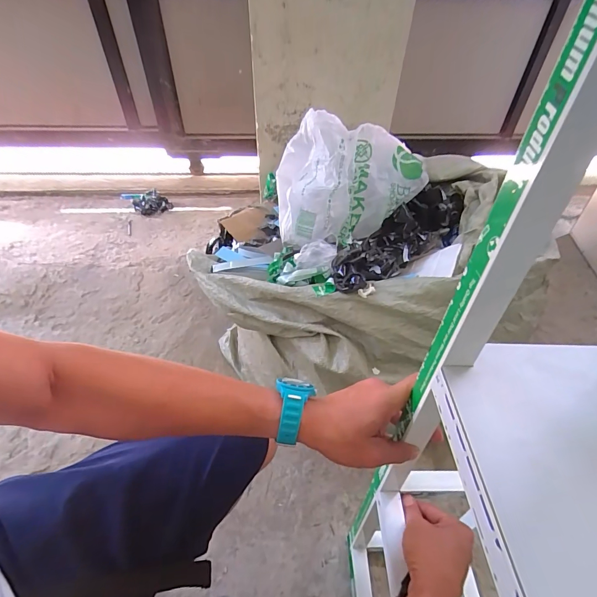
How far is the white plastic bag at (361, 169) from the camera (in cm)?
73.2
